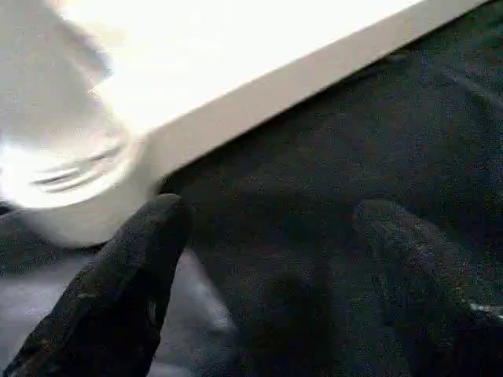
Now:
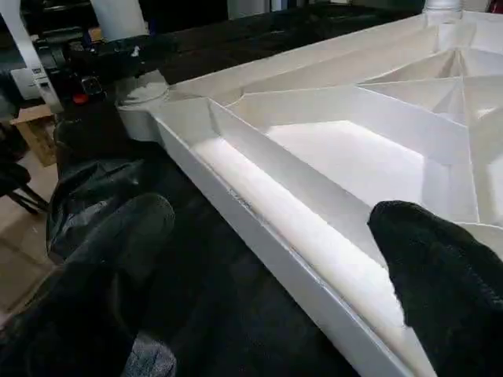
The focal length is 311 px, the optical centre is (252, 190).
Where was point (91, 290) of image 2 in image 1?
on the gripper
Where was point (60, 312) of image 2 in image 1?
on the gripper
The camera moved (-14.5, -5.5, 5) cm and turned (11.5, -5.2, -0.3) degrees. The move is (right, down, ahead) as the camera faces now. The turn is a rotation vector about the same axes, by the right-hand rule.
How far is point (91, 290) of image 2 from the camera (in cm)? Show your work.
In image 1: it moves with the camera, so can't triangulate
Depth ~ 6.2 cm
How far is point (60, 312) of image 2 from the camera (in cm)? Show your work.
In image 1: it moves with the camera, so can't triangulate
Depth ~ 5.7 cm
